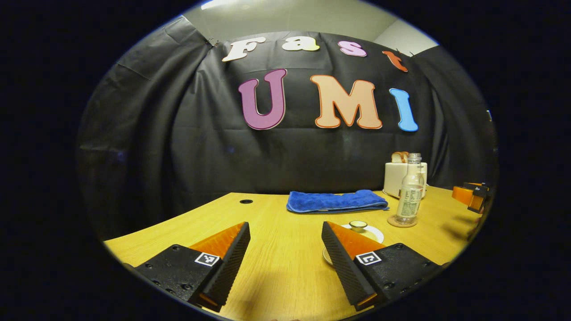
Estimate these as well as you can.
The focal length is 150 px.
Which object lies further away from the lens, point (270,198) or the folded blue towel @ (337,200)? point (270,198)
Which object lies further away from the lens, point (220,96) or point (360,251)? point (220,96)
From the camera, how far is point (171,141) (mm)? 511
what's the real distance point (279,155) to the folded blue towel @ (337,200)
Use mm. 334
